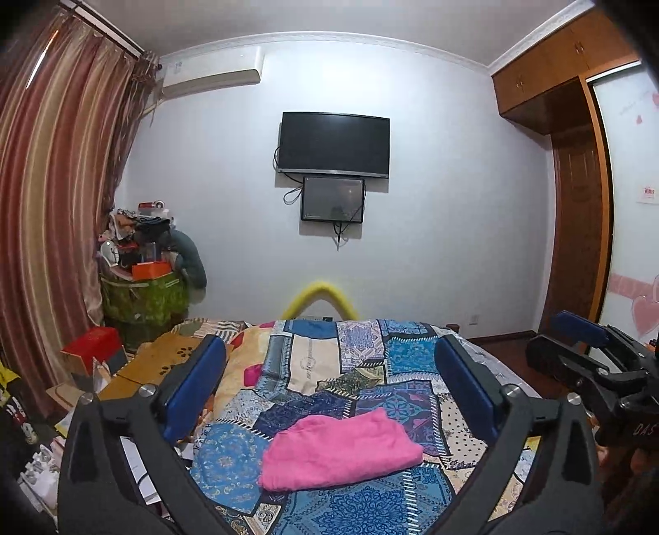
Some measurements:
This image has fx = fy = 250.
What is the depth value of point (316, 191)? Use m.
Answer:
approx. 1.57 m
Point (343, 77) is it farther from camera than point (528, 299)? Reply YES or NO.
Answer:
NO
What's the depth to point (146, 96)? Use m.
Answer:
approx. 1.36 m
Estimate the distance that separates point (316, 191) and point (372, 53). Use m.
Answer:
approx. 1.28 m
